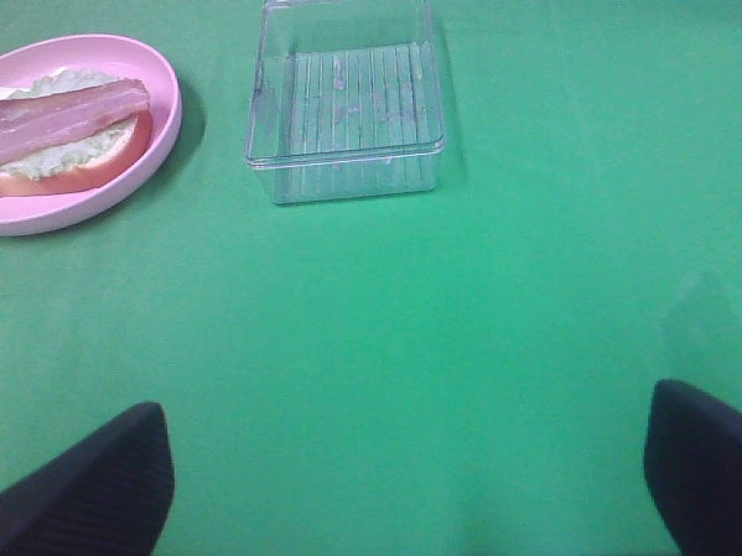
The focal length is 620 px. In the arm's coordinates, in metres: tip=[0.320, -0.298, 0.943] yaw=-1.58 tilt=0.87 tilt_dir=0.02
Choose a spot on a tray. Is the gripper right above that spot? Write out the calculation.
Tray: pixel (346, 119)
Spot straight below the gripper: (401, 548)
Gap right in the picture: about -0.041 m
Gap up in the picture: about 0.310 m
Picture right, in the arm's axes = (cos(yaw), sin(yaw)) = (cos(-1.58), sin(-1.58)) = (-0.009, -1.000)
Picture up, in the arm's axes = (-sin(yaw), cos(yaw)) = (1.000, -0.009)
Move = gap right * picture right + gap up * picture up = -0.041 * (-0.009, -1.000) + 0.310 * (1.000, -0.009) = (0.310, 0.038) m
New position = tip + move = (0.320, -0.298) + (0.310, 0.038) = (0.630, -0.260) m
Distance to move = sqrt(0.310^2 + 0.038^2) = 0.312 m
Lined up (within 0.02 m)? 0.312 >= 0.02, so no
